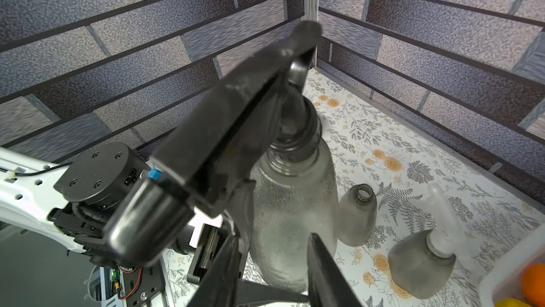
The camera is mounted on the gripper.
Operator: Someone wants to drag the bottle at <356, 217> to the white nozzle at <448, 238>. Do they drag it right or left in the picture?
Robot: right
Operator: Toward the white perforated plastic basket at <511, 262>: must the bottle at <356, 217> shift left or right in the frame?
Robot: right
Operator: In the direction the gripper is pointing, would moving 400 mm take the fingertips beyond the bottle at <356, 217>?
Robot: Yes.
